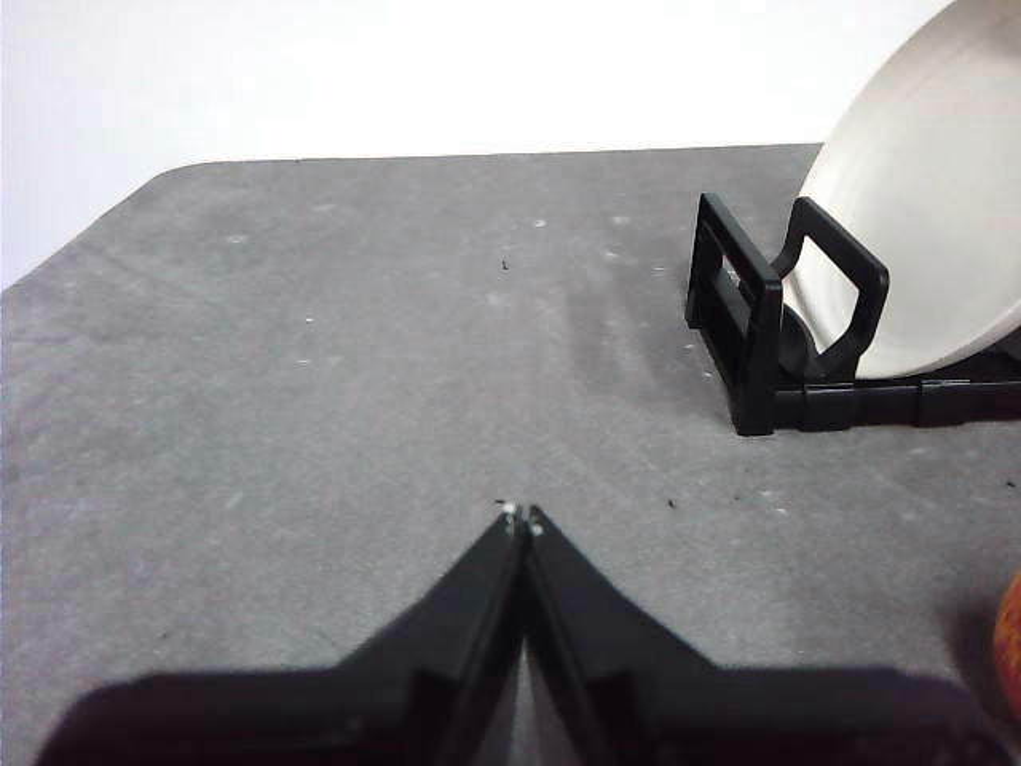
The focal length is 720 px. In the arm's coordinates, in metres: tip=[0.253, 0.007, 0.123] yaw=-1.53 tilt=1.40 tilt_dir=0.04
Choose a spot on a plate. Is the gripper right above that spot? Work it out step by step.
Plate: at (916, 171)
Spot straight below the gripper: below the image
Gap right in the image: about 0.211 m
Gap up in the image: about 0.289 m
Image right, in the arm's axes = (cos(yaw), sin(yaw)) = (cos(-1.53), sin(-1.53)) = (0.041, -0.999)
Image up, in the arm's axes = (-sin(yaw), cos(yaw)) = (0.999, 0.041)
Move = gap right * image right + gap up * image up = 0.211 * (0.041, -0.999) + 0.289 * (0.999, 0.041) = (0.297, -0.199) m
Target = tip + move = (0.253, 0.007) + (0.297, -0.199) = (0.550, -0.192) m
Distance to move = sqrt(0.297^2 + (-0.199)^2) = 0.358 m
Lined up (within 0.02 m)? 0.358 >= 0.02, so no
